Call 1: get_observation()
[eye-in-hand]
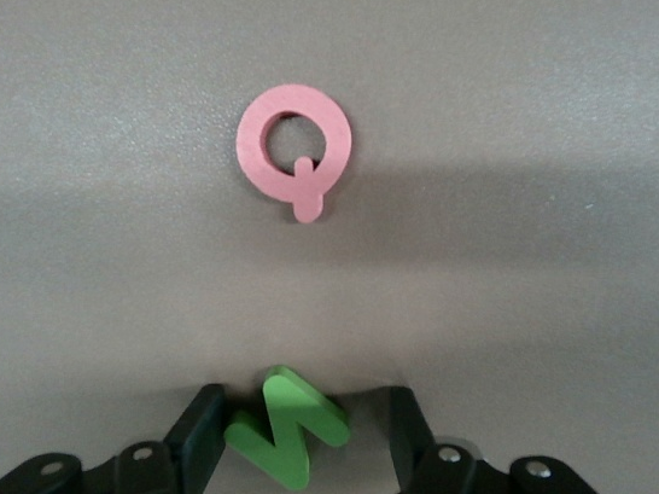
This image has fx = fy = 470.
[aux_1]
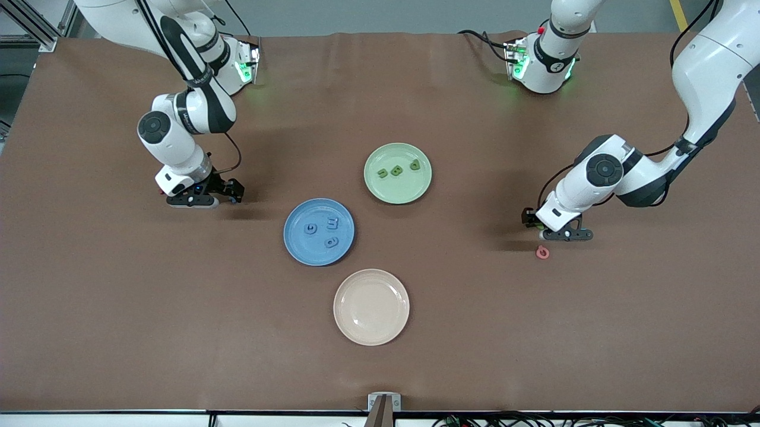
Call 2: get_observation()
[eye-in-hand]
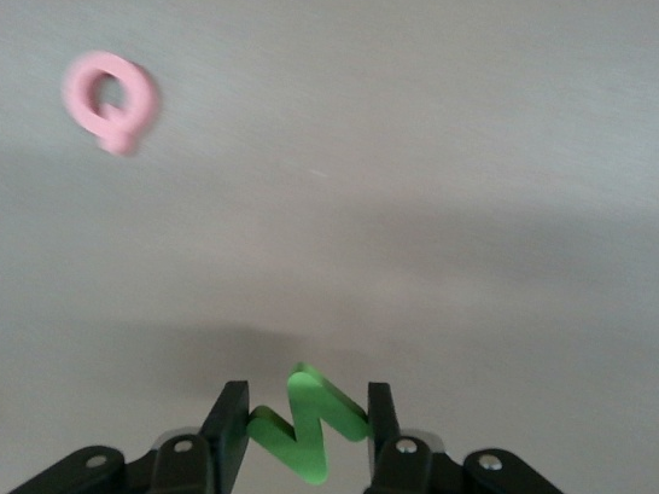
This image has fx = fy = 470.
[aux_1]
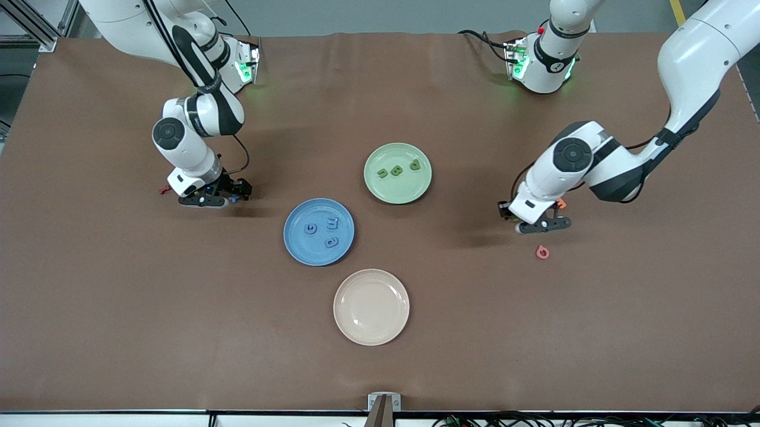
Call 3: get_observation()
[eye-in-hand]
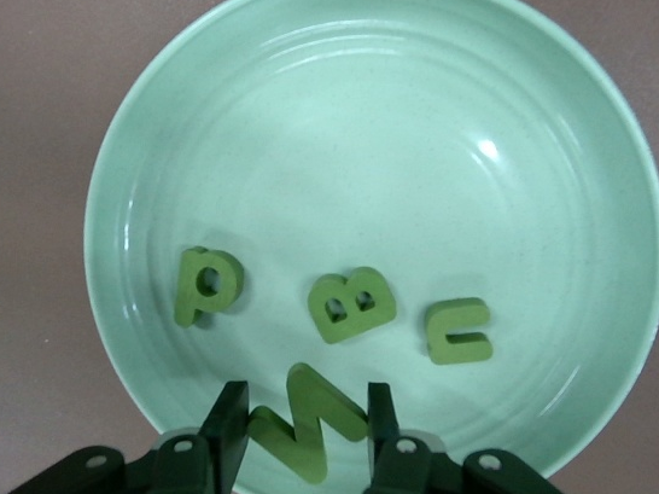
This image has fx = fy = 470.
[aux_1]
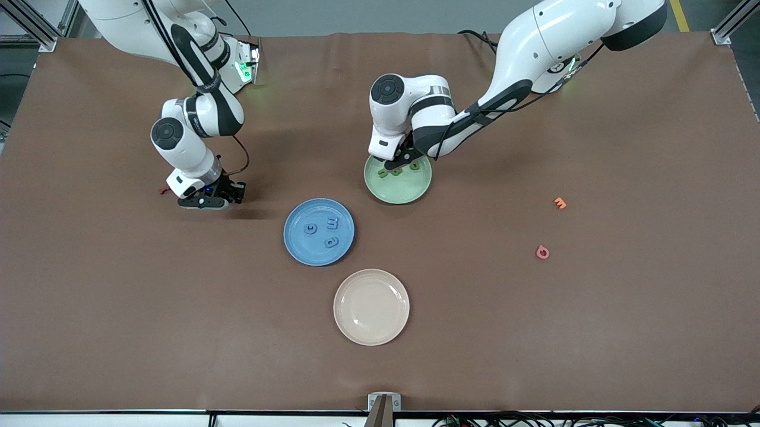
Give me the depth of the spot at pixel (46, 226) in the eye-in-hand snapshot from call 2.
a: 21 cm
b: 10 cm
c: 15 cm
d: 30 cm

a

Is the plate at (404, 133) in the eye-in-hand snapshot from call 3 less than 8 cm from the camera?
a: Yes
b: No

b

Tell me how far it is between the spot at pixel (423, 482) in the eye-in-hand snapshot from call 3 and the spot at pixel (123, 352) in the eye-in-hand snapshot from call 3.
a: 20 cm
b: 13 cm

b

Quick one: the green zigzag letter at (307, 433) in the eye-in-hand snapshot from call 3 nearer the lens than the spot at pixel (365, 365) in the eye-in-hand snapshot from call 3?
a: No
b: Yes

b

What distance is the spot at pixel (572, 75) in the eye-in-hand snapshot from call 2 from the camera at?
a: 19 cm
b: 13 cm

a

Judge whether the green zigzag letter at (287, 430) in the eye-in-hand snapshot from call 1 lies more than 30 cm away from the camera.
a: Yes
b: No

b

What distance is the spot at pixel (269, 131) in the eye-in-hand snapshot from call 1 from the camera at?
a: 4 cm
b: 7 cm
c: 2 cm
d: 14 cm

d

